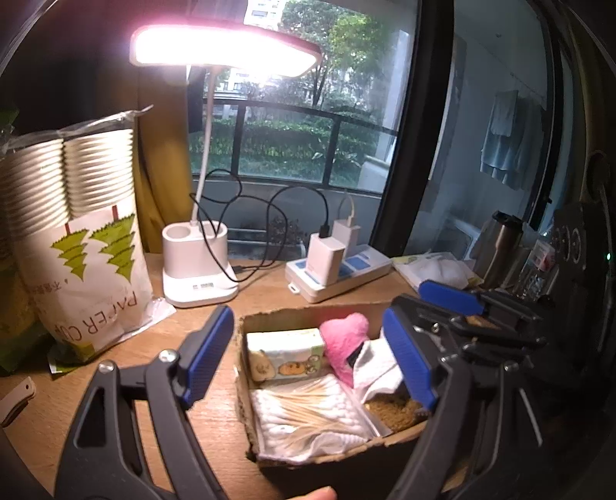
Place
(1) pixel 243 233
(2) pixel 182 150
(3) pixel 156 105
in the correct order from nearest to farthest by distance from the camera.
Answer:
(3) pixel 156 105, (2) pixel 182 150, (1) pixel 243 233

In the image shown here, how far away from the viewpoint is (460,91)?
145.9cm

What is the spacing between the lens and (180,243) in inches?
10.35

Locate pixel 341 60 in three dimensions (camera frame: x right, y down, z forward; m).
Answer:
(0.071, -0.380, 0.361)

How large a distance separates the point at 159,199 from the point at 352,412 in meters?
0.341

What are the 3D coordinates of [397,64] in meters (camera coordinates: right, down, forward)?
(0.203, -0.411, 0.377)

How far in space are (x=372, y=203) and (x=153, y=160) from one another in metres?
0.467

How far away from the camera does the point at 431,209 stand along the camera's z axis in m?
2.091

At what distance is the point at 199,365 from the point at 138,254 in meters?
0.176

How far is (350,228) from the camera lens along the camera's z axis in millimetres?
377

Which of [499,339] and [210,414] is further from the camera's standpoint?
[210,414]

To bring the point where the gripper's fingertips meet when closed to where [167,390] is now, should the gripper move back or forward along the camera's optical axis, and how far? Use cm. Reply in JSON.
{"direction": "back", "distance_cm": 7.7}

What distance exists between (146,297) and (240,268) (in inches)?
6.15

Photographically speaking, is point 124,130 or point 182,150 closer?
point 124,130

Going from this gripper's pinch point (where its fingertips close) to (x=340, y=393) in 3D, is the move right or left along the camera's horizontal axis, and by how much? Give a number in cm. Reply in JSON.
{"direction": "right", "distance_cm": 2.7}

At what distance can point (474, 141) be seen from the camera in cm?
149.3

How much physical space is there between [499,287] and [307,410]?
19.44 inches

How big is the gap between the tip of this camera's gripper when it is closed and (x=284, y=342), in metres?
0.073

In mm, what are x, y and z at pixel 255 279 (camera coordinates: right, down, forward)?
(-74, 47, 341)

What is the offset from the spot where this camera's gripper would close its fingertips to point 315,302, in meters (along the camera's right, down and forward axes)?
(0.013, 0.040, 0.187)

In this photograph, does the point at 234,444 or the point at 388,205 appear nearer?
the point at 234,444

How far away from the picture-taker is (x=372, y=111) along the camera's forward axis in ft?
1.413

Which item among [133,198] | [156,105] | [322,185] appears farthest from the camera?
[322,185]

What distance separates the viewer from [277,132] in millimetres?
415

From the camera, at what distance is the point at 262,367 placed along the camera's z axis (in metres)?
0.179

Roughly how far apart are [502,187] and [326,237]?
181.8 centimetres

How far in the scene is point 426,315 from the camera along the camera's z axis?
0.425 ft
